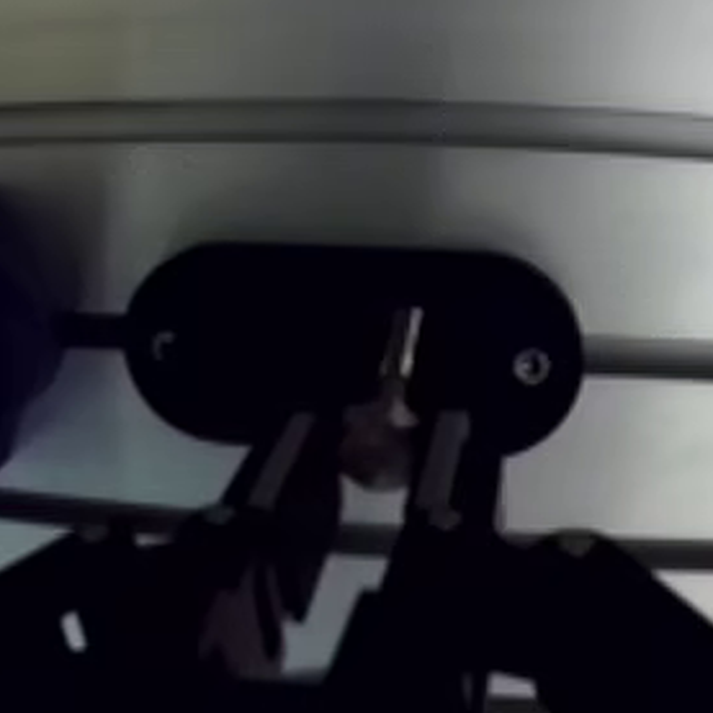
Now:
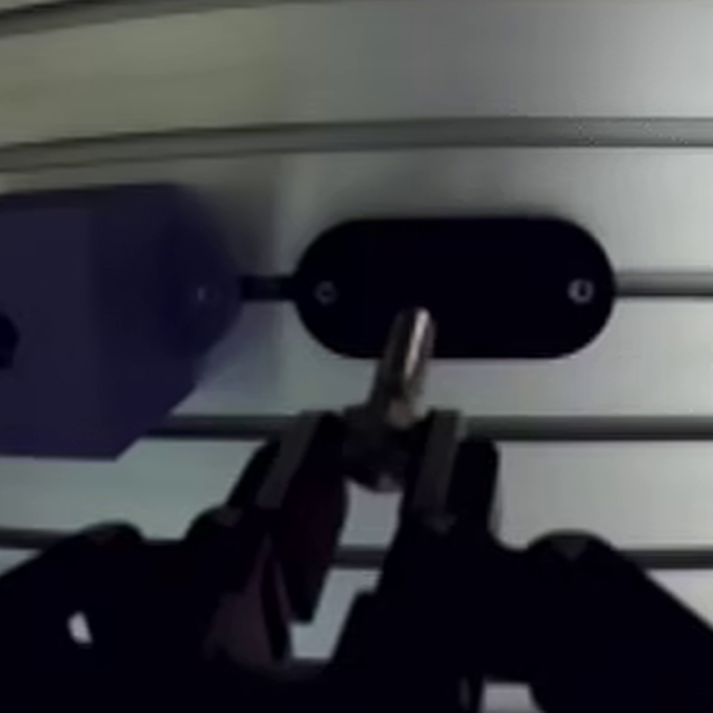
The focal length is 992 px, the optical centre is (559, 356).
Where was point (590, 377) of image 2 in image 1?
[542, 481]
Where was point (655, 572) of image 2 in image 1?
out of view
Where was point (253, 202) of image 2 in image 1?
[79, 210]
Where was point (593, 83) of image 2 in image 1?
[578, 57]
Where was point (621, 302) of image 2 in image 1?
[591, 381]
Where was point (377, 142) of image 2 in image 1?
[252, 129]
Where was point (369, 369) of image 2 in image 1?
[234, 449]
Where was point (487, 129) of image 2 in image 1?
[410, 117]
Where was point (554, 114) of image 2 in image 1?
[509, 99]
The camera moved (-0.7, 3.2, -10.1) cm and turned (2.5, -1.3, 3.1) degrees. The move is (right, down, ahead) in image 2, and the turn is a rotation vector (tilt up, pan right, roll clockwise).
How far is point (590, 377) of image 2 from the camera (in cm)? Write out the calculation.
In image 1: (542, 481)
Lens distortion: small
Corrected for the turn = (542, 481) rotated by (-2.5, 1.3, -3.1) degrees = (572, 525)
Parallax in y = 525 − 377 = 148 px
Pixels from centre = 525 − 356 = 169 px
Depth = (focal length × move down − pixels from centre × move ahead) / parallax = (992 × 3.2 − 169 × (-10.1)) / 148 = (3174.4 − (-1706.9)) / 148 = 4881.3 / 148 = 33.0 cm
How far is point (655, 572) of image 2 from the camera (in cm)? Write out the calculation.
In image 1: out of view, so can't triangulate
Estimated depth ≈ 35.0 cm
